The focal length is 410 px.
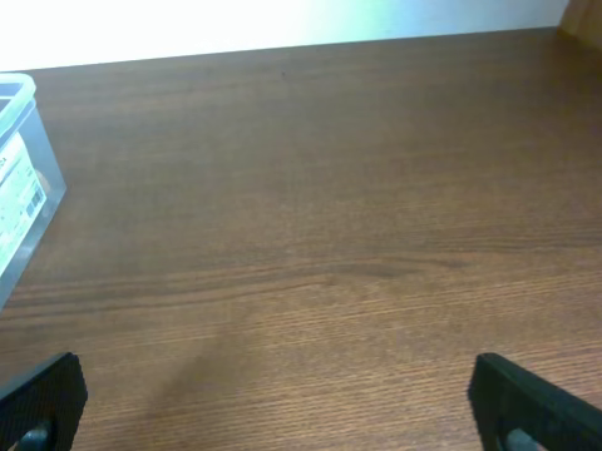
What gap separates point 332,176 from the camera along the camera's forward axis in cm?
37.1

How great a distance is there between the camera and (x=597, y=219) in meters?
0.34

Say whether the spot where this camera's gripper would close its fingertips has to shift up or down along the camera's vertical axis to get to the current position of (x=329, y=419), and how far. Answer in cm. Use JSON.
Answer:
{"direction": "down", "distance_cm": 7.0}

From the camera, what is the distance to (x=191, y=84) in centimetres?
49.5

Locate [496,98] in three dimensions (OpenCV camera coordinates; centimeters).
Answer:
(22.6, -14.8, 48.7)

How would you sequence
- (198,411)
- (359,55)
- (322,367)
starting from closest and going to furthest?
(198,411) < (322,367) < (359,55)

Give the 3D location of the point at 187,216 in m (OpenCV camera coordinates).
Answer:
(-0.093, -0.008, 0.328)

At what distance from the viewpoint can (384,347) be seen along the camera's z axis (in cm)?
25.2

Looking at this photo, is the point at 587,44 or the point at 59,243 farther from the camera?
the point at 587,44

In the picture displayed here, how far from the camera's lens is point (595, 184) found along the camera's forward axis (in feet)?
1.23

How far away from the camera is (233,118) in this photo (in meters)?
0.44

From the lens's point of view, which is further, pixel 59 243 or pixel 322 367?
pixel 59 243

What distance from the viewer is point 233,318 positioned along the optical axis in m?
0.26

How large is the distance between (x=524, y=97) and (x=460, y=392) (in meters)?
0.39

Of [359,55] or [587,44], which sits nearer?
[359,55]

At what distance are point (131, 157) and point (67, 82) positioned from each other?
0.21 metres

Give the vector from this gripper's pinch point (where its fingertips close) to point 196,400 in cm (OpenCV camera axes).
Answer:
(-5.2, 6.3, 12.9)

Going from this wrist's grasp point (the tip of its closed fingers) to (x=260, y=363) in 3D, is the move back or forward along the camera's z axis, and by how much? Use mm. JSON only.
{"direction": "forward", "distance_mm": 146}

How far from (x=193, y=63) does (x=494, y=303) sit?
0.46m

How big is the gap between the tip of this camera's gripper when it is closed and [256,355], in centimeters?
15.7

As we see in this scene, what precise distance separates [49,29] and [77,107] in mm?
139

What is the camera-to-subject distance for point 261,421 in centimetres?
21.8

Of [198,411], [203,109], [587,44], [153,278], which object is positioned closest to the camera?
[198,411]

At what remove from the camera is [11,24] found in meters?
0.48

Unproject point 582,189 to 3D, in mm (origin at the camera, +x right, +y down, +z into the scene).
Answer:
(244, -31, 369)

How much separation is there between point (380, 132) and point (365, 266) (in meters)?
0.18

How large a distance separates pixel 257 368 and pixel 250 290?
0.188ft
